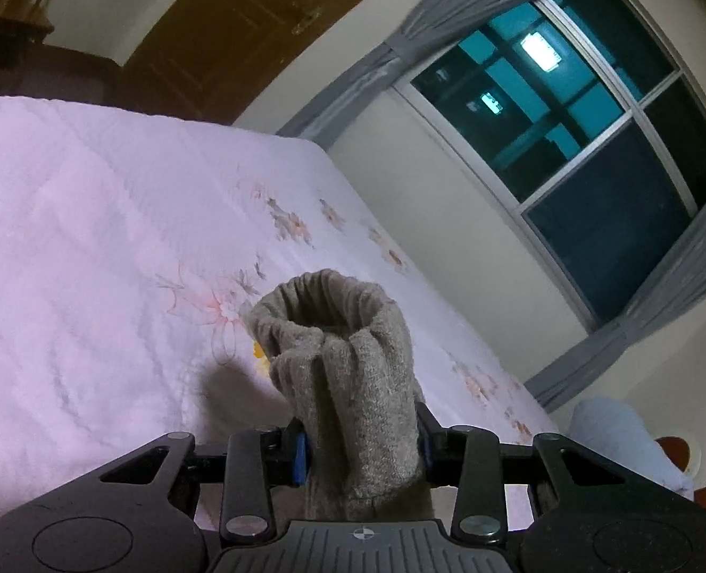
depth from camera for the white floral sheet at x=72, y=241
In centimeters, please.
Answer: 24.1
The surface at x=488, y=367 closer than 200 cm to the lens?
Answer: Yes
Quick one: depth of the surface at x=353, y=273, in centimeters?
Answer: 72.4
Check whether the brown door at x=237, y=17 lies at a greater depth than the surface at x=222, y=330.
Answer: Yes
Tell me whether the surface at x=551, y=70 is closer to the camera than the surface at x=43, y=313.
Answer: No
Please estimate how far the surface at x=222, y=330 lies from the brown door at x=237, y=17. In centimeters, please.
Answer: 191.9
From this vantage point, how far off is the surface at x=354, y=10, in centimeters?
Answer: 152.2
